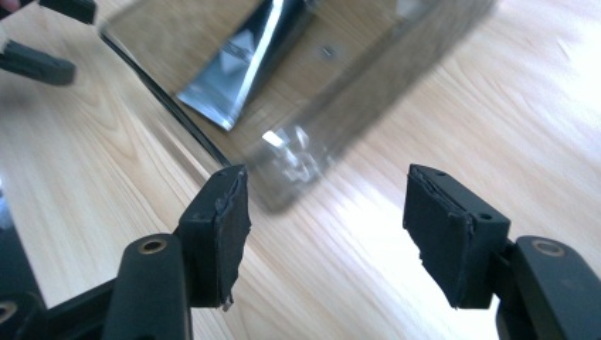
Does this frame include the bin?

yes

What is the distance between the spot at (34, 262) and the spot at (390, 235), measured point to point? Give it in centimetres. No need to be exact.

25

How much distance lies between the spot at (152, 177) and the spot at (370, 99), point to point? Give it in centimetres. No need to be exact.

17

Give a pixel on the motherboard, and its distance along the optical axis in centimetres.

not found

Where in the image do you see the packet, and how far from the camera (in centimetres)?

(244, 60), 24 centimeters

